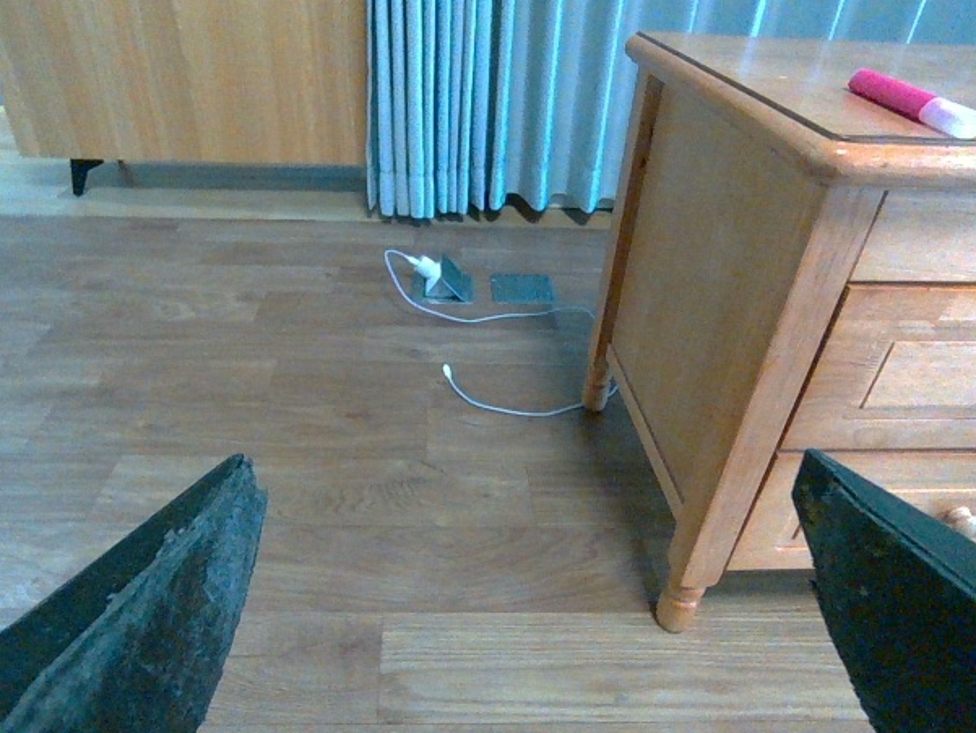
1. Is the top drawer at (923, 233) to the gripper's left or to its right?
Right
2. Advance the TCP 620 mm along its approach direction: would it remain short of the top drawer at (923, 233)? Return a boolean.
False
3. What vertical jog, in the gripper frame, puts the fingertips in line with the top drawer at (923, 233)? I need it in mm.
70 mm down
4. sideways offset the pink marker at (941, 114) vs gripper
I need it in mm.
284 mm to the right
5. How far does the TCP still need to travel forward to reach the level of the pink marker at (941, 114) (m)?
0.329 m
